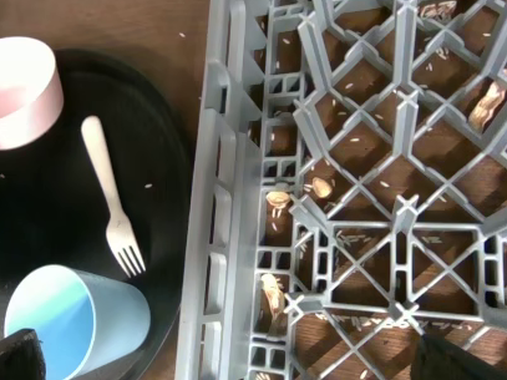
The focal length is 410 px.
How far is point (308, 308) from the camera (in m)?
0.252
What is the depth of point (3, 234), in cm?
41.1
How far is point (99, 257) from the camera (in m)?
0.362
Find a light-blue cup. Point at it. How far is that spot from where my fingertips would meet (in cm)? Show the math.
Where the fingertips would meet: at (221, 353), depth ≈ 9.5 cm
Light-blue cup: at (55, 300), depth ≈ 29.2 cm
Ahead = object depth − fingertip depth = 29.2 − 9.5 = 19.7 cm
Right of the fingertips ≈ -12.0 cm
Down from the fingertips ≈ 3.4 cm
Straight-line distance = √(ahead² + right² + down²) = √(19.7² + (-12.0)² + 3.4²) = 23.3 cm
